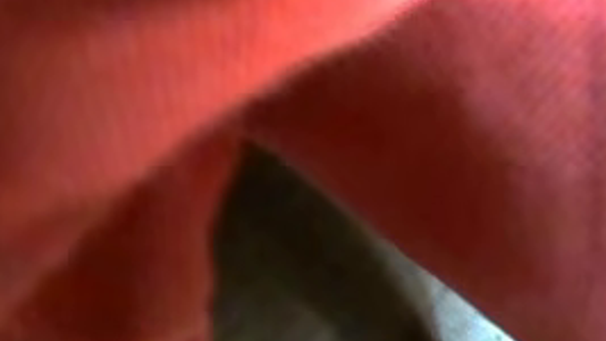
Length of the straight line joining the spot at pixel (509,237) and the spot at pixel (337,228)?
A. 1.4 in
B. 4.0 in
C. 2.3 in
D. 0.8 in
D
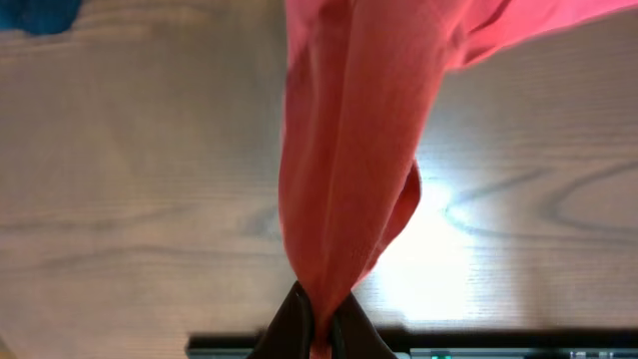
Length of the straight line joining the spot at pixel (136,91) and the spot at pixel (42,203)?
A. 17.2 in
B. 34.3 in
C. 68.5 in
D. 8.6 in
D
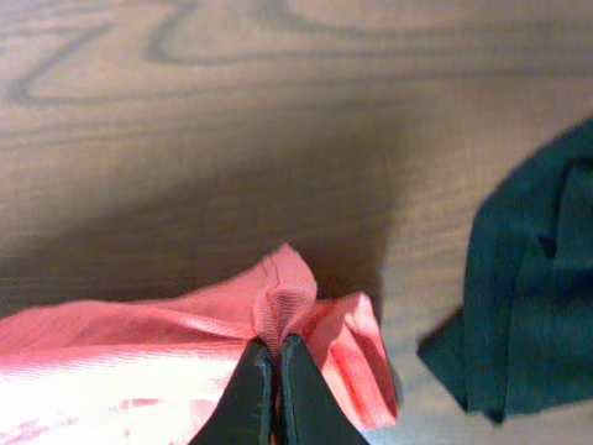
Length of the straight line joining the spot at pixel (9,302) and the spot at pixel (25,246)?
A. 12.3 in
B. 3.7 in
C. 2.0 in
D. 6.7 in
C
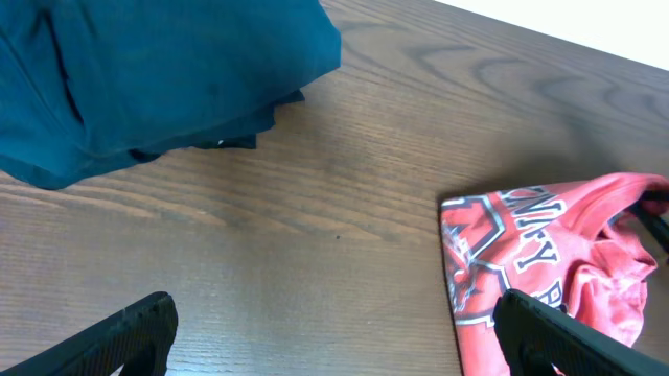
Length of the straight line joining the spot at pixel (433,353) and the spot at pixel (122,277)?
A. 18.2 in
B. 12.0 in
B
